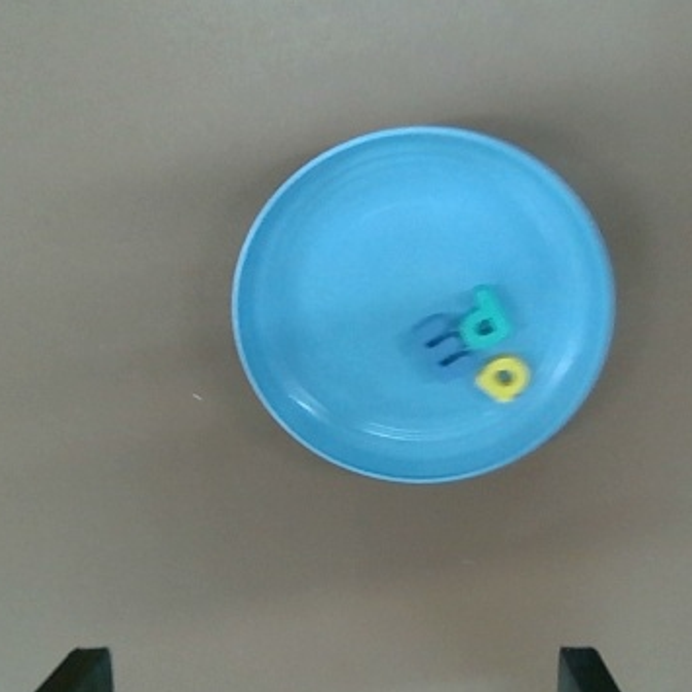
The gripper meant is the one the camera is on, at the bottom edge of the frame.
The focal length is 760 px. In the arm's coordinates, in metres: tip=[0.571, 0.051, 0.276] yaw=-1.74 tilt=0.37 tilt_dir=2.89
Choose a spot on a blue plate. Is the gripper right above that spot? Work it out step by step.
Blue plate: at (425, 283)
Going straight down, the gripper lands at: (380, 277)
Error right in the image ≈ 0.024 m
Error up in the image ≈ -0.004 m
Image right, in the arm's axes = (cos(yaw), sin(yaw)) = (cos(-1.74), sin(-1.74)) = (-0.168, -0.986)
Image up, in the arm's axes = (-sin(yaw), cos(yaw)) = (0.986, -0.168)
Move = error right · image right + error up · image up = 0.024 · (-0.168, -0.986) + (-0.004) · (0.986, -0.168) = (-0.008, -0.023) m
Goal = tip + move = (0.571, 0.051) + (-0.008, -0.023) = (0.563, 0.028) m
Distance to move = √((-0.008)² + (-0.023)²) = 0.024 m
Lined up (within 0.02 m)? 0.024 ≥ 0.02, so no
